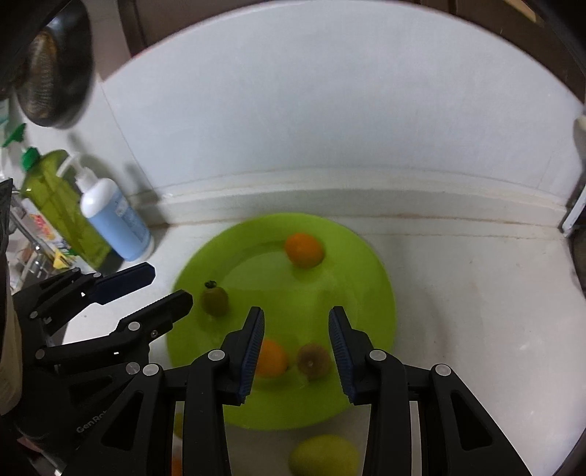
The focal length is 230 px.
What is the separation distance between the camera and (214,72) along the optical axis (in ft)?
0.494

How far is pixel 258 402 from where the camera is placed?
14.7 cm

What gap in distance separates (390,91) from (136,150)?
30.1 cm

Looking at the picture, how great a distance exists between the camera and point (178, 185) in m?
0.268

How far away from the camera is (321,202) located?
257mm

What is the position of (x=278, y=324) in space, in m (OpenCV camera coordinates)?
(-0.016, 0.066, 0.195)

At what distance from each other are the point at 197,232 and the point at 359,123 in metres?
0.244

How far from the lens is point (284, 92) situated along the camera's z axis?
6.65 inches

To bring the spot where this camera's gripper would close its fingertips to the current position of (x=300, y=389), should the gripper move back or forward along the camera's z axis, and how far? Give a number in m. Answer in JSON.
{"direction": "forward", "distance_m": 0.023}

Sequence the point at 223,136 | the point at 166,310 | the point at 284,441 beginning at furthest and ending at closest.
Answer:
the point at 223,136 > the point at 284,441 > the point at 166,310

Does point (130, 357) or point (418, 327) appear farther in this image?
point (418, 327)

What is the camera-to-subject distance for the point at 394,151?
0.206 metres

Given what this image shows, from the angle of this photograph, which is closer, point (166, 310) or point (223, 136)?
point (166, 310)

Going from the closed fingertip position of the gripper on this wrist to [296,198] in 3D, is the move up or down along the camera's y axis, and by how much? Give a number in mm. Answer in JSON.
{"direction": "up", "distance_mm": 99}

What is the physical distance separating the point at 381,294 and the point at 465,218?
18.4 cm

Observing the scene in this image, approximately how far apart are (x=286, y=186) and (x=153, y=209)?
20.8cm

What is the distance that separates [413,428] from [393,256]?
17.4 cm

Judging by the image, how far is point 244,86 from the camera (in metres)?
0.165

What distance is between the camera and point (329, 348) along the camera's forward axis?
175mm

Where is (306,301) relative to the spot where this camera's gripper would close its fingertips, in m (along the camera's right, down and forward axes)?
(0.008, 0.009, 0.076)

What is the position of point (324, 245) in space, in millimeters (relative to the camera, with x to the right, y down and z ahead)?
(29, -6, 230)

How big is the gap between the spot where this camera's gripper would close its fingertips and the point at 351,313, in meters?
0.077

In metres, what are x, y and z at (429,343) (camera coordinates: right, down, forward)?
(0.120, 0.082, 0.165)

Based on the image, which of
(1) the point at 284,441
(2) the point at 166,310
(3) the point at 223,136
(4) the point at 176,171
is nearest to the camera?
(2) the point at 166,310

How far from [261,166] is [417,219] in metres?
0.200

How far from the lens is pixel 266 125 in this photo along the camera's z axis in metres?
0.199

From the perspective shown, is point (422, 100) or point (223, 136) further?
point (223, 136)
